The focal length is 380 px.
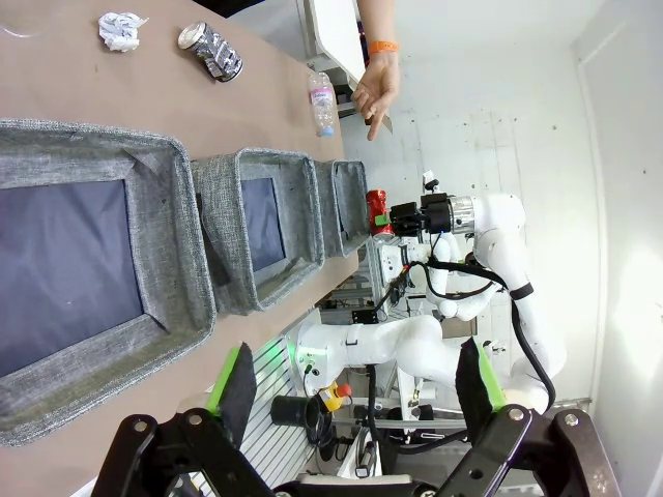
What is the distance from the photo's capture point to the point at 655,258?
7.055 feet

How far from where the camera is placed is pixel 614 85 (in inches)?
89.73

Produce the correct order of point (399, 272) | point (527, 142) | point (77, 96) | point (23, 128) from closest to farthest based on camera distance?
1. point (23, 128)
2. point (77, 96)
3. point (399, 272)
4. point (527, 142)

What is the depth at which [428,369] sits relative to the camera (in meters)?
0.875

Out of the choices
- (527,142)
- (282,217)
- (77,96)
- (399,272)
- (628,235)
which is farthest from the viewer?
(527,142)

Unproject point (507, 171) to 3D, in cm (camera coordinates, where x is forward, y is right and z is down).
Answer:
(329.2, 164.0, -79.2)

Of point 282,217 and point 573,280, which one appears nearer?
point 282,217

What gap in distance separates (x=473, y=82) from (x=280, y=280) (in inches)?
133.24

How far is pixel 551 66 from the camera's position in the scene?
2.881 m

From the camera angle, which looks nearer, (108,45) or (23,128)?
(23,128)

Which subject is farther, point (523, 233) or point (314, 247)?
point (523, 233)

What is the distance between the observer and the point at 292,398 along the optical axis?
92.5 cm

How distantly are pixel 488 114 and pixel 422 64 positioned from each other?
0.810 m

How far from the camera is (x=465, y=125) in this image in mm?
3327

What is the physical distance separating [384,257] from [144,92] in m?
1.807

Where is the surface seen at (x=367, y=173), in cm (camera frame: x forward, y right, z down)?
(373.7, 31.8, -81.5)

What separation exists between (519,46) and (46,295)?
12.917 feet

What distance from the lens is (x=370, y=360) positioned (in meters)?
0.982

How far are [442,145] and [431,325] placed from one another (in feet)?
9.485

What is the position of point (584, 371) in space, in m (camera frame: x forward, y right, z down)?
(3.376, 2.751, 1.294)

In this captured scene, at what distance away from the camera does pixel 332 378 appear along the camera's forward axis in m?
1.036

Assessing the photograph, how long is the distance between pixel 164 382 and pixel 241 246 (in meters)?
0.197

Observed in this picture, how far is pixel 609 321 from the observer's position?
3.016 meters
